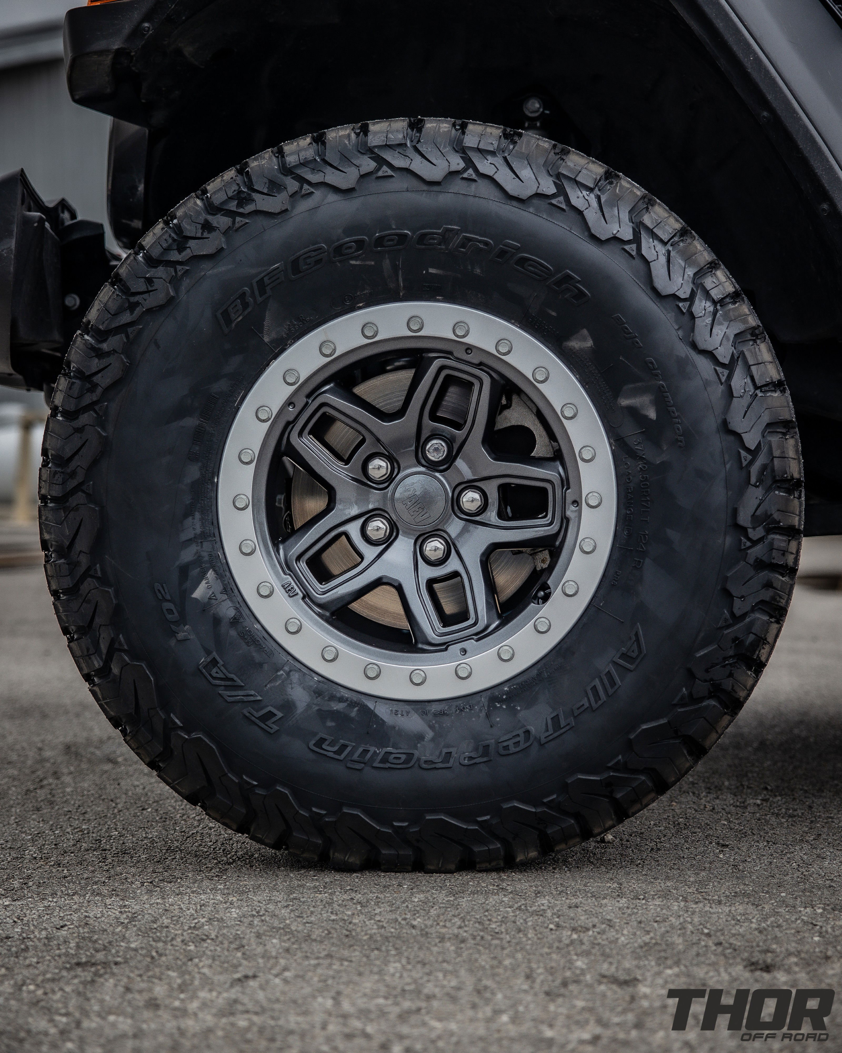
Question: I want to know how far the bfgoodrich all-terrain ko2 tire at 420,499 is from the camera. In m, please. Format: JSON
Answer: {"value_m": 1.63}

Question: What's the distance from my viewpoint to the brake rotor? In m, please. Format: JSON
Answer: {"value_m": 1.68}

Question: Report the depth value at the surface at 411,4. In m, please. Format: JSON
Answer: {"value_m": 1.68}

